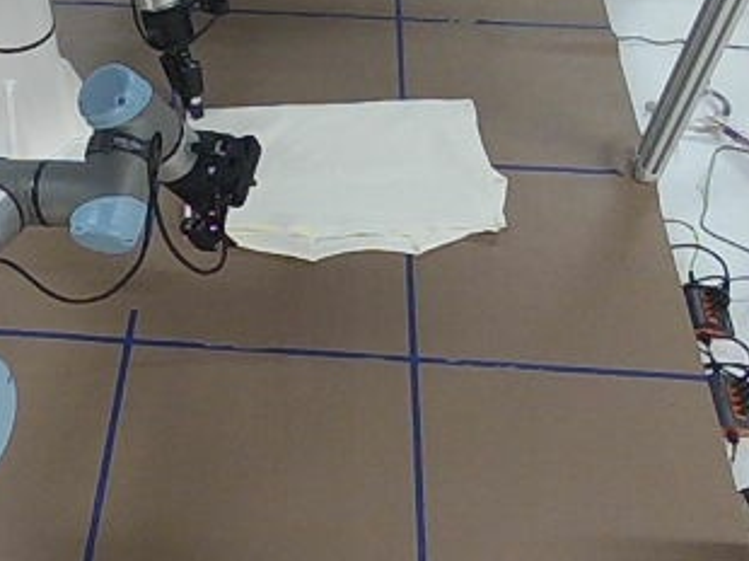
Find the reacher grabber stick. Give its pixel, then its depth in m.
(706, 122), 1.661 m
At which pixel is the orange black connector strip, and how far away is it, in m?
(735, 388), 1.273 m
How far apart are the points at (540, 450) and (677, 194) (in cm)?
69.6
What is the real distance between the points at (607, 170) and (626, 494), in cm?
59.5
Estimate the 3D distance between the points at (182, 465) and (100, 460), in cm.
10.5
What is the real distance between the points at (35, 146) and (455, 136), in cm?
67.6
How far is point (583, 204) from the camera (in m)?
1.410
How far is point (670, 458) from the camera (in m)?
1.146
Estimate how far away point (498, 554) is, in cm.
106.7
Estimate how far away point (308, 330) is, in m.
1.265
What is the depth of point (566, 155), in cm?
147.1
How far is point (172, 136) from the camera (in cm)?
102.3
